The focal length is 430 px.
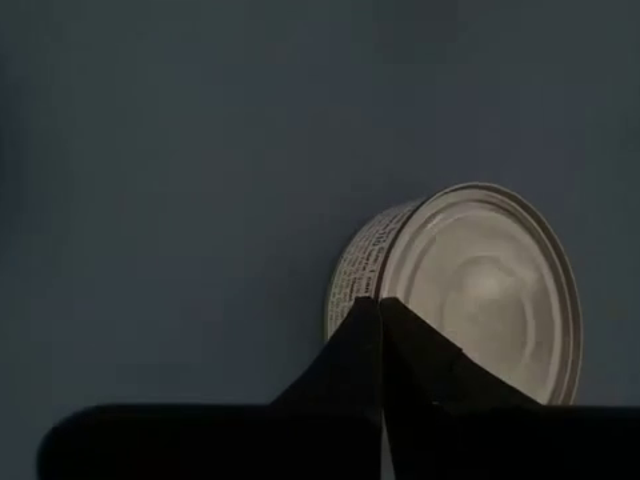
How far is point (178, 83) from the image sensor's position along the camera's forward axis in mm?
183

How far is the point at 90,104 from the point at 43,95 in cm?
1.8

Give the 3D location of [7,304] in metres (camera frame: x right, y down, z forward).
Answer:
(-0.111, 0.023, 0.157)

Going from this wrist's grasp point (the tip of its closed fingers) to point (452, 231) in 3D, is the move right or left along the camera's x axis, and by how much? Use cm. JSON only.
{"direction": "right", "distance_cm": 2.6}

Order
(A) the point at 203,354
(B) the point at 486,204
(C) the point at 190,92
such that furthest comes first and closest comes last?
(C) the point at 190,92 > (A) the point at 203,354 > (B) the point at 486,204

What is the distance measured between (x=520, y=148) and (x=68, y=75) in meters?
0.193

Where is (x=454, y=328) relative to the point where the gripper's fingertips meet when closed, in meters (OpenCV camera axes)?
(0.027, 0.007, 0.021)

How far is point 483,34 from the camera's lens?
203 millimetres

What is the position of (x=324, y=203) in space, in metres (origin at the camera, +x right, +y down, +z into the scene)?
(0.002, -0.015, 0.177)

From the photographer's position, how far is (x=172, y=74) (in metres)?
0.184

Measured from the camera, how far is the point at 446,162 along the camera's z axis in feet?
0.612

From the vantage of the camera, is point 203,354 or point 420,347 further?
point 203,354

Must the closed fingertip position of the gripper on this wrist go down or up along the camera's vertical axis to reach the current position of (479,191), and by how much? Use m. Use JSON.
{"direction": "up", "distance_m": 0.034}

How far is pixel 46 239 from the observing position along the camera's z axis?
163 mm

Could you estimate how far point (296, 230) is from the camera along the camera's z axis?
0.173m

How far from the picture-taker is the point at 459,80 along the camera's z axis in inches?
7.73

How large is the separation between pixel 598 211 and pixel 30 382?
23.4 centimetres

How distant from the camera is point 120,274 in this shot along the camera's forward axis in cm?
16.3

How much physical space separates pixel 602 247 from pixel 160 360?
18.5 cm

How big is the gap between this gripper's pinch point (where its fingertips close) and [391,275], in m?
0.016

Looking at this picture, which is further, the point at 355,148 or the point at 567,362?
the point at 355,148

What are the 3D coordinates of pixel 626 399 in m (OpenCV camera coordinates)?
(0.123, 0.064, 0.170)

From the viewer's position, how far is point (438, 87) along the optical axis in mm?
194

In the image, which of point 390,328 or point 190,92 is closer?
point 390,328

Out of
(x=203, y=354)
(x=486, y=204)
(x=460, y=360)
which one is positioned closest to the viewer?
(x=460, y=360)

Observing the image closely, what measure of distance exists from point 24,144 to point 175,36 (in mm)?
74

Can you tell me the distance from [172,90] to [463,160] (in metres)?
0.126
